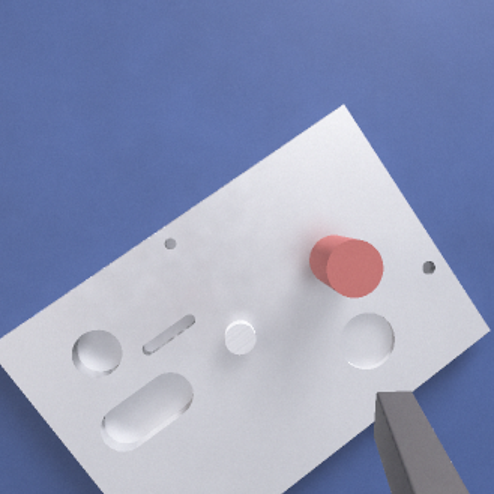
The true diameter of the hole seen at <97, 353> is 2.3 centimetres.
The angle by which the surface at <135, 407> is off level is 0 degrees.
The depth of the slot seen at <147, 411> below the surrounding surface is 0.8 centimetres.
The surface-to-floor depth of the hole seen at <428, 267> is 0.5 centimetres.
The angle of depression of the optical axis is 84 degrees.
